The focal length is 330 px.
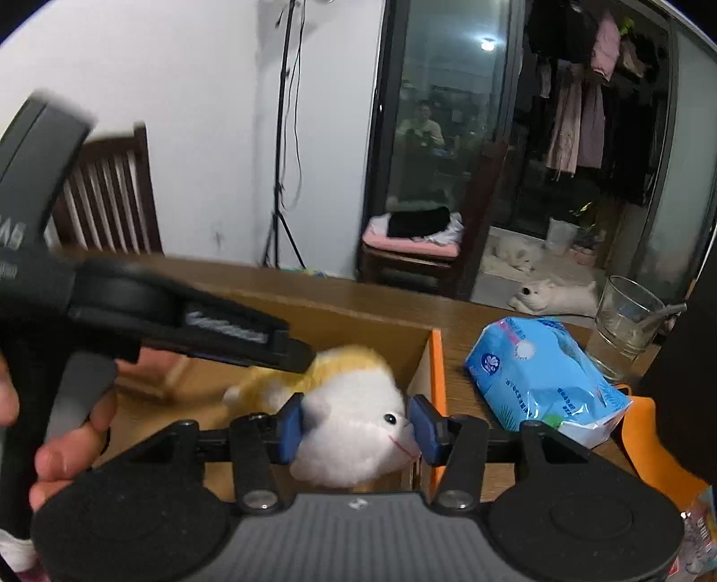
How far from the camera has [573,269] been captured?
2.506 m

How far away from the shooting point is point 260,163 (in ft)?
5.015

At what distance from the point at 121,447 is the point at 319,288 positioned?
27.9 cm

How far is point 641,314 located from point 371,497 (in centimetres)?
35.6

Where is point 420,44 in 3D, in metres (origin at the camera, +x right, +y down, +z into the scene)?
(0.288, -1.343, 1.158)

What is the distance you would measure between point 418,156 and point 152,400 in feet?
5.418

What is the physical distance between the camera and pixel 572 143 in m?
1.928

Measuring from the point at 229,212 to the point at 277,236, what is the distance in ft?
0.880

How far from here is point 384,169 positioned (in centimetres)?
153.5

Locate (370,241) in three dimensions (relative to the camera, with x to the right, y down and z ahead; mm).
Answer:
(42, -330, 1313)

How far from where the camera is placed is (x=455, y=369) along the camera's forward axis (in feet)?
0.985

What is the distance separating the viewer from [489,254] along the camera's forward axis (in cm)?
245.7

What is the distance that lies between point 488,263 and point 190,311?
2513 millimetres

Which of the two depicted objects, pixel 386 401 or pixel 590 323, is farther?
pixel 590 323

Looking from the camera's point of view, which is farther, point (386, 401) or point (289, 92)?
point (289, 92)

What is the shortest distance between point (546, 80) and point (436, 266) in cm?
205.8

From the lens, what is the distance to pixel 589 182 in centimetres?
241.7

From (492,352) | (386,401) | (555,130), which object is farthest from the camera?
(555,130)

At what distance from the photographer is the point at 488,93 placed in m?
1.259

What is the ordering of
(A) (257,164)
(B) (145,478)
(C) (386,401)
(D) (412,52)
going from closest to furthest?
1. (B) (145,478)
2. (C) (386,401)
3. (D) (412,52)
4. (A) (257,164)

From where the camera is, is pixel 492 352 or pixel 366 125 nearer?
pixel 492 352

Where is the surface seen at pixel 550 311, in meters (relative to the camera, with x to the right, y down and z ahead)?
(1.164, -0.079, 1.799)

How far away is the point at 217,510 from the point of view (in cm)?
5.0
